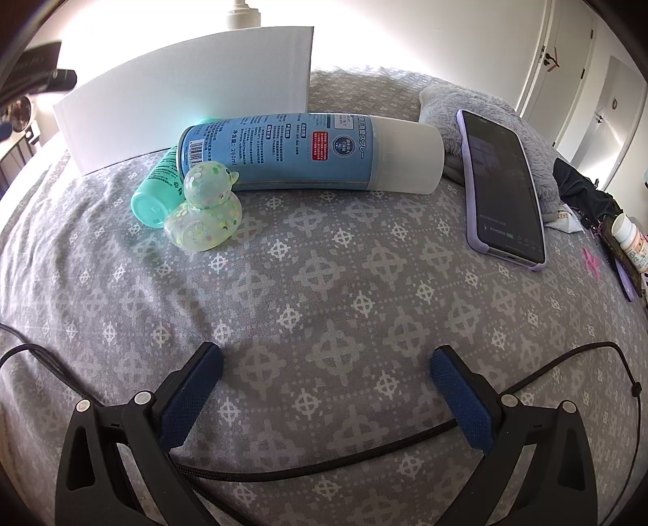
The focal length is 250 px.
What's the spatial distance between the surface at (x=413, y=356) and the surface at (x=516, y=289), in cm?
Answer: 9.6 centimetres.
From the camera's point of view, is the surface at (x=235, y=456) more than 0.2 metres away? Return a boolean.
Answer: False
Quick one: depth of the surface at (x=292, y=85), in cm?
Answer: 18.1 centimetres.
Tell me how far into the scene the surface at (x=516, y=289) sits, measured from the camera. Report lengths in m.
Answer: 0.133 metres.
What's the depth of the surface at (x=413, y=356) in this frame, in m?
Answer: 0.110 metres.
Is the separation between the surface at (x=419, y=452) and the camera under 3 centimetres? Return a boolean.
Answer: False
